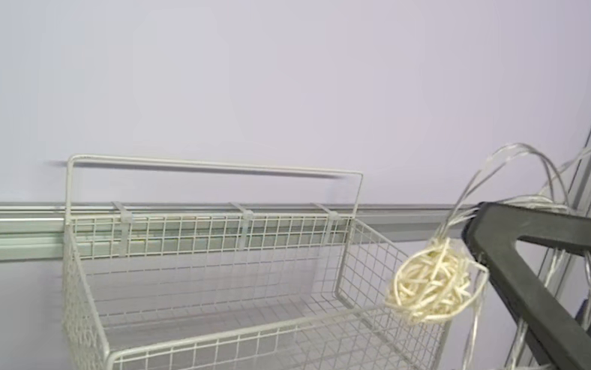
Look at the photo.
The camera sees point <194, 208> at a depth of 43cm.
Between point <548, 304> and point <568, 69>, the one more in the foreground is point <548, 304>.
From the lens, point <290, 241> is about 47cm away.
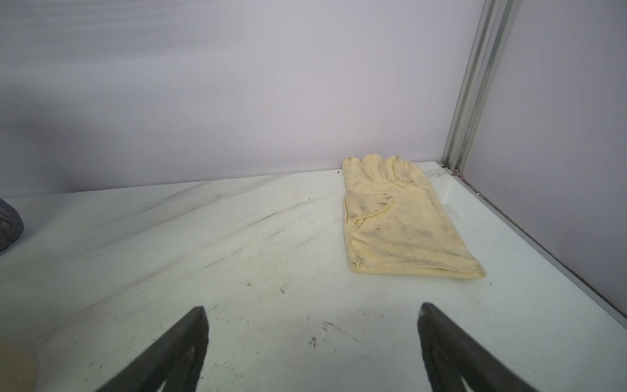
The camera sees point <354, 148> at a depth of 43cm.
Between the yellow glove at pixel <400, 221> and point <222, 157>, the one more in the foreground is the yellow glove at pixel <400, 221>.
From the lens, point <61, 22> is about 31cm away.
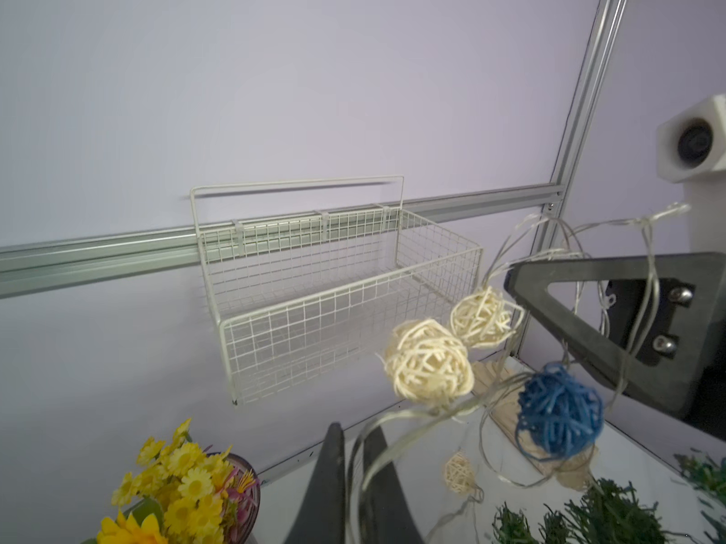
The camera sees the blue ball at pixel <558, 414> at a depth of 11cm.
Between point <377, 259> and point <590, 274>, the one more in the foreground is point <590, 274>.
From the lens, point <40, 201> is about 26cm away.
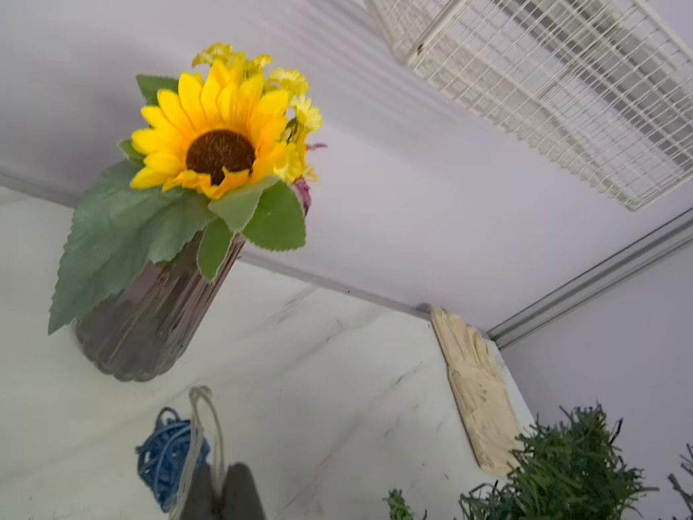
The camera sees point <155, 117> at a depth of 19cm.
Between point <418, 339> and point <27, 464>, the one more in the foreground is point <27, 464>.
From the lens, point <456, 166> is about 59cm away.
